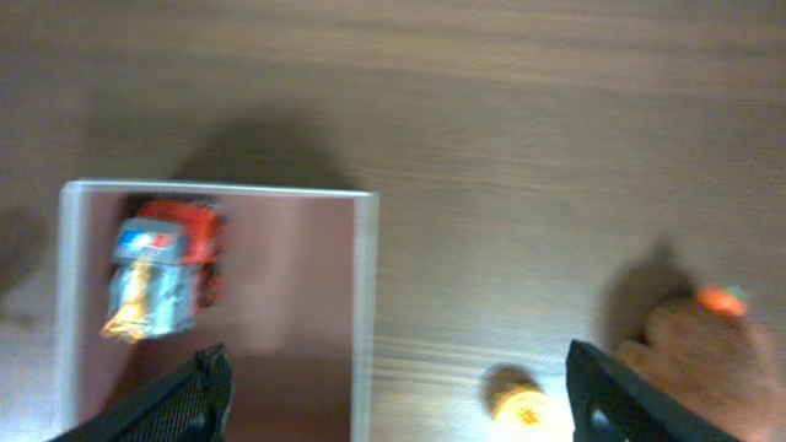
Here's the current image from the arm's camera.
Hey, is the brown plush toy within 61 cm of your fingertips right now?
yes
